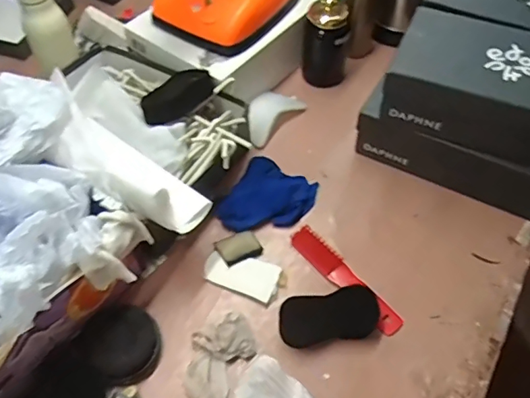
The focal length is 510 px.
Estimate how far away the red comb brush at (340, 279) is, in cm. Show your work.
Edges: (295, 231), (398, 330)
True size across the view ~ 19.7 cm
Size in pixels = sqrt((398 - 295)**2 + (330 - 231)**2) = 143 px
Depth = focal length * true size / size in pixels = 510 * 19.7 / 143 = 70.3 cm
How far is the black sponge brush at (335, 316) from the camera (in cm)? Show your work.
Edges: (278, 324), (379, 308)
True size across the view ~ 13.1 cm
Size in pixels = sqrt((379 - 278)**2 + (324 - 308)**2) = 102 px
Depth = focal length * true size / size in pixels = 510 * 13.1 / 102 = 65.5 cm
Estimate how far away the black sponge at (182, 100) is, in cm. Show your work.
Edges: (145, 120), (209, 73)
True size across the view ~ 11.3 cm
Size in pixels = sqrt((209 - 145)**2 + (120 - 73)**2) = 79 px
Depth = focal length * true size / size in pixels = 510 * 11.3 / 79 = 72.9 cm
